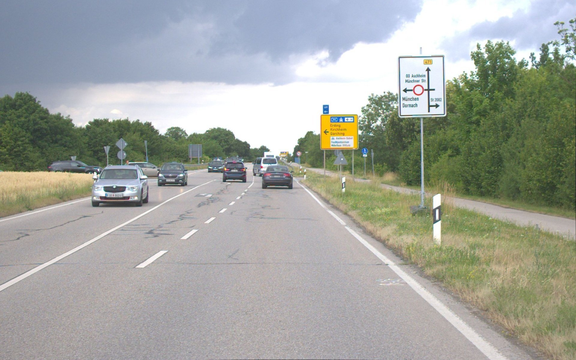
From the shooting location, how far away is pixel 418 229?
21.1 meters

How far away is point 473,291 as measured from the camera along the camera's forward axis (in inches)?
463

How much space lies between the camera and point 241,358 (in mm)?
8109

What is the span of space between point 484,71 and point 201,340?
2018 inches

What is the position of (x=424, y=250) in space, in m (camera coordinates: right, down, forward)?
(2.14, 1.14, 15.96)

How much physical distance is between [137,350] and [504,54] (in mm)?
49429

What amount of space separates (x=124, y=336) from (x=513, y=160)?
3928 centimetres

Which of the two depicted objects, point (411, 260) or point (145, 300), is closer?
point (145, 300)

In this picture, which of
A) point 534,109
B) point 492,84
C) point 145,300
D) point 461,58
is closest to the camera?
point 145,300

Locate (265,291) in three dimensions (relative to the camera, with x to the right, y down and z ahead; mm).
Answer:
(-243, 1358, 12259)

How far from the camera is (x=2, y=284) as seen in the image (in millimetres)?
12850

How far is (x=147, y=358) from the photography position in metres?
8.12

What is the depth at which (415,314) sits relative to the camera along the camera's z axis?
1041 cm

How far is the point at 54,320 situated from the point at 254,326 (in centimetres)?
198

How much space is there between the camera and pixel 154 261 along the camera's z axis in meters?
15.6

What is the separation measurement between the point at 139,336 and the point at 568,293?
468 centimetres

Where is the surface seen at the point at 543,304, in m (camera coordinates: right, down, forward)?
(2.47, 1.23, 9.86)

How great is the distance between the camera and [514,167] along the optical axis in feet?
151

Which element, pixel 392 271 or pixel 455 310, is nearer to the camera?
pixel 455 310

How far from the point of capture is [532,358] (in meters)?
8.12

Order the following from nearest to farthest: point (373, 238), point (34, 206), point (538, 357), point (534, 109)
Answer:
point (538, 357), point (373, 238), point (34, 206), point (534, 109)

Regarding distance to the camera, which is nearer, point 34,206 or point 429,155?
point 34,206

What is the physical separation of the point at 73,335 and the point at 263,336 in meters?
1.66
